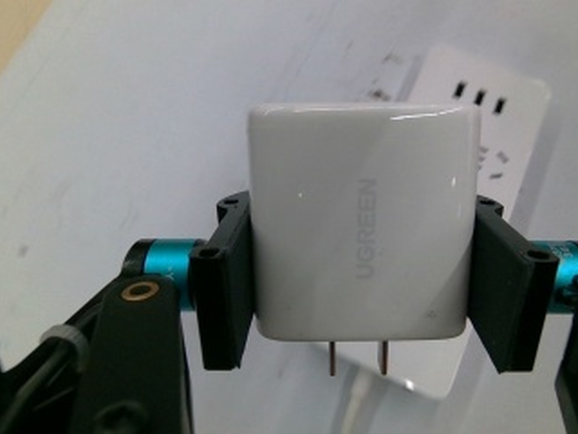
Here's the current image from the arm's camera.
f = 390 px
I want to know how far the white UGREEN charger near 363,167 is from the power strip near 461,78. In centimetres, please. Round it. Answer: 21
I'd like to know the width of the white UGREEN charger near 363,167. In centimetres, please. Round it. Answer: 5
